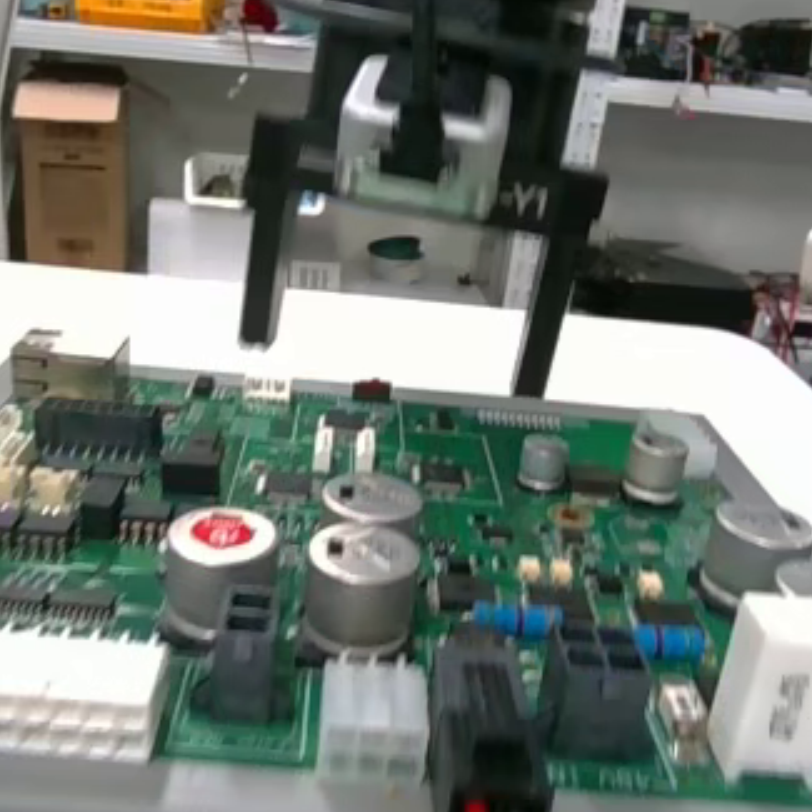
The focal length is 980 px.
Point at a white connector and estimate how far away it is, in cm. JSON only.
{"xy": [363, 720], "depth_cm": 13.0}
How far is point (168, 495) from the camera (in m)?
0.20
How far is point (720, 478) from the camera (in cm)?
23.5
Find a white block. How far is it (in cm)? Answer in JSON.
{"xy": [783, 685], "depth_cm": 13.4}
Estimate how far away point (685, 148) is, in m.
2.91
